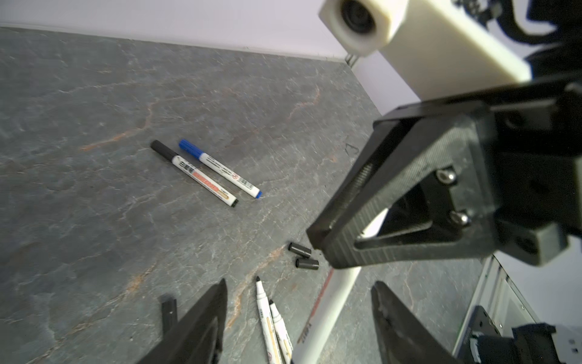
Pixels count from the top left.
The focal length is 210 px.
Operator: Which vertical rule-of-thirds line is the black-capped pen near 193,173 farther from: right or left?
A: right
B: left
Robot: A
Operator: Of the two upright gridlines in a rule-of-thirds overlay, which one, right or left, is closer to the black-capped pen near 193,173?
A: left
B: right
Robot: A
